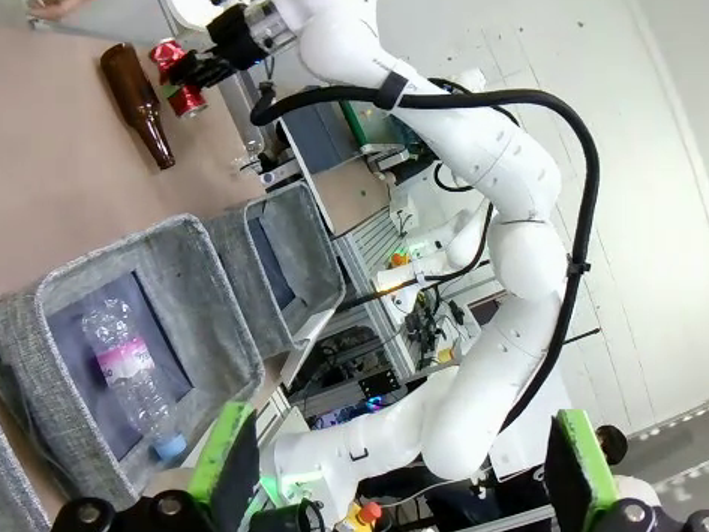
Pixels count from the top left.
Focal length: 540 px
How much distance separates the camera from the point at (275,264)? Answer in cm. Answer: 113.2
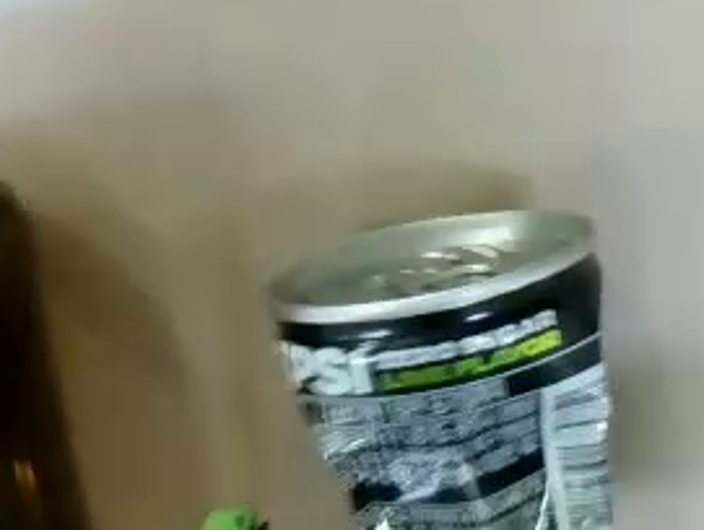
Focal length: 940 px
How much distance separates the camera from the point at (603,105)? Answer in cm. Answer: 16.0
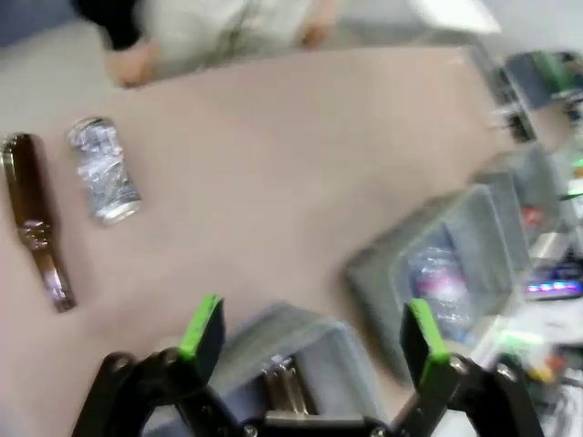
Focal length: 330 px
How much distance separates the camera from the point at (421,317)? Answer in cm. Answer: 11.7
